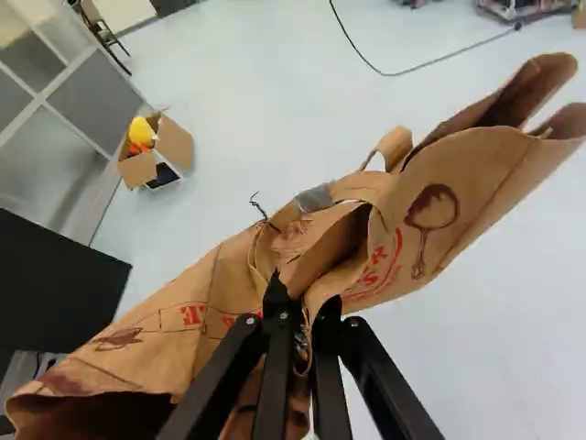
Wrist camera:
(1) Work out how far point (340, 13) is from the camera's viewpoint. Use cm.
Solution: 234.4 centimetres
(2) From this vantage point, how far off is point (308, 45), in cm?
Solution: 210.0 centimetres
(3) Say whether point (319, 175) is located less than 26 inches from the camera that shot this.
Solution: No
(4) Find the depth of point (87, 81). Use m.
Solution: 1.519 metres
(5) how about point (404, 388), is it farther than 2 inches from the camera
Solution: Yes
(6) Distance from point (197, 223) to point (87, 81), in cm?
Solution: 139.5 centimetres
